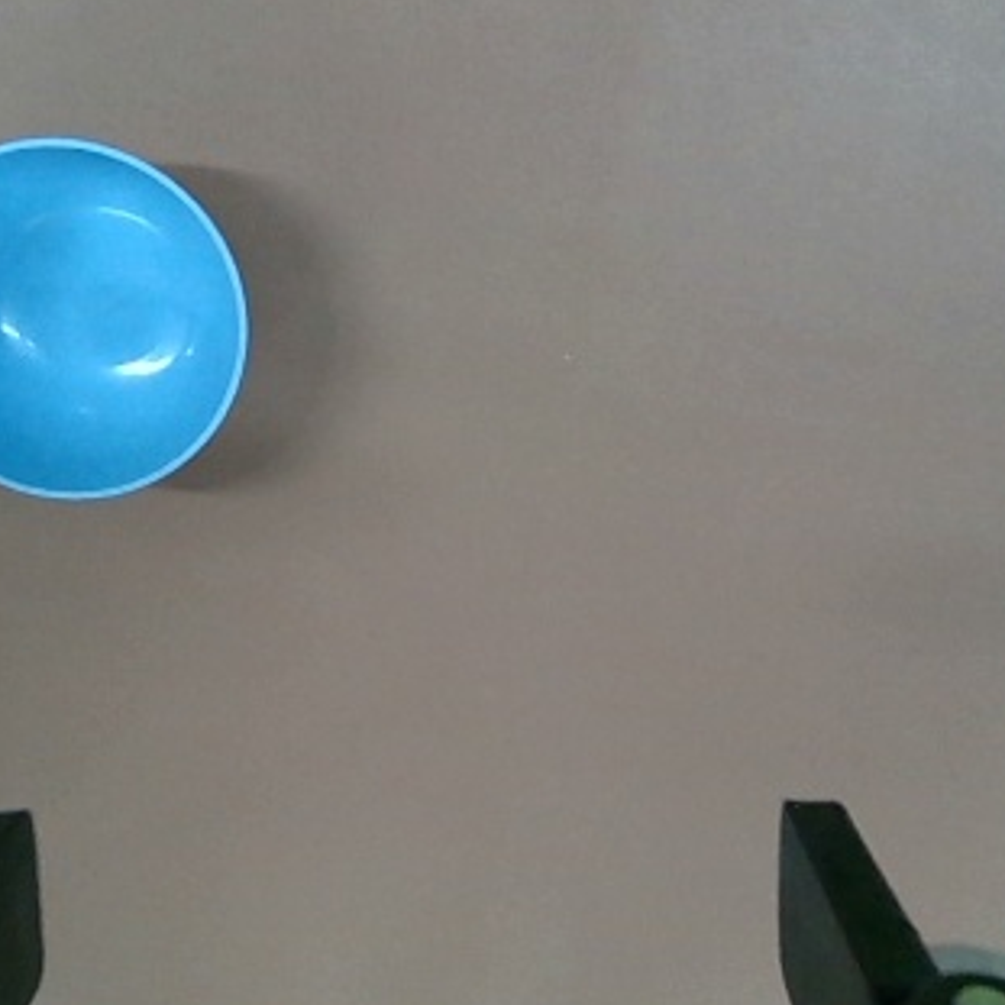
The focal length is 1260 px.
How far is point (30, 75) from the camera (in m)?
0.492
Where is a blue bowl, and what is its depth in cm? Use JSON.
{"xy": [66, 308], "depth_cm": 50.4}
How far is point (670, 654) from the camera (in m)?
0.546
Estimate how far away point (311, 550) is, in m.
0.535
